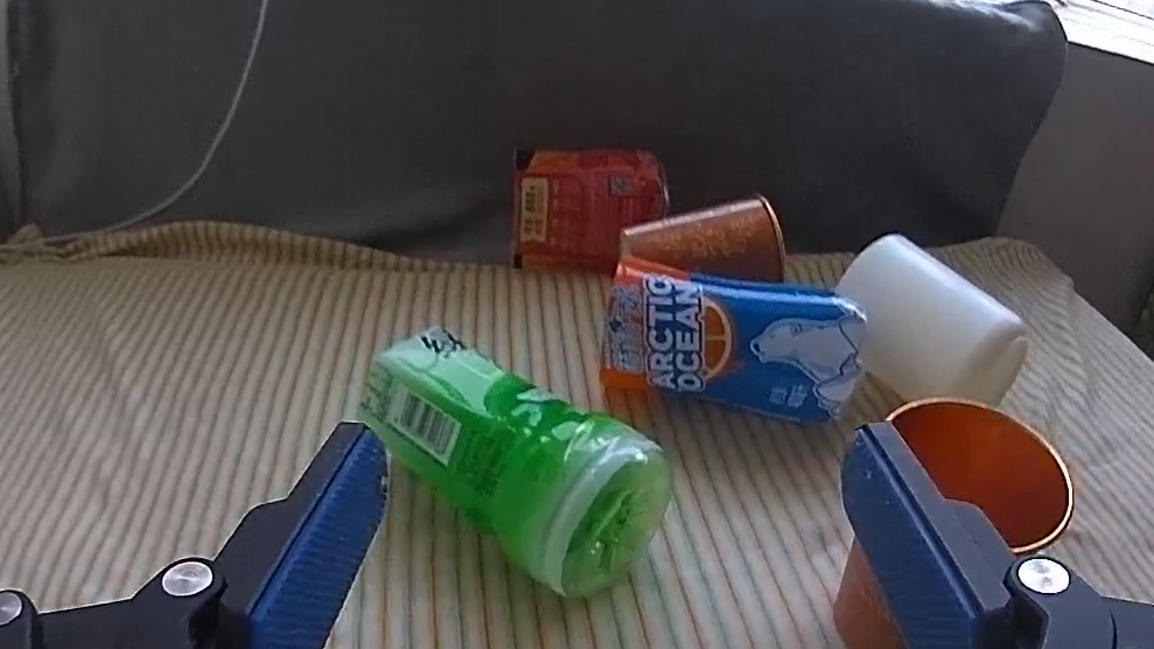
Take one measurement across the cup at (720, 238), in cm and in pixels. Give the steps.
Real span ≈ 9.0 cm
Opposite edges: (620, 238), (782, 238)
Apparent span = 782 − 620 = 162 px
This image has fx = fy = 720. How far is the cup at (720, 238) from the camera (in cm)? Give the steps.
Distance = focal length × real span ÷ apparent span = 720 × 9.0 ÷ 162 = 40.0 cm
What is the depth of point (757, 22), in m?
0.476
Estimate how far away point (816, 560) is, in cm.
26.7
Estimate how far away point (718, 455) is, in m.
0.325
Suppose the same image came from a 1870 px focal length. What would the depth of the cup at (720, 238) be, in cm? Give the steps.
Distance = focal length × real span ÷ apparent span = 1870 × 9.0 ÷ 162 = 103.9 cm
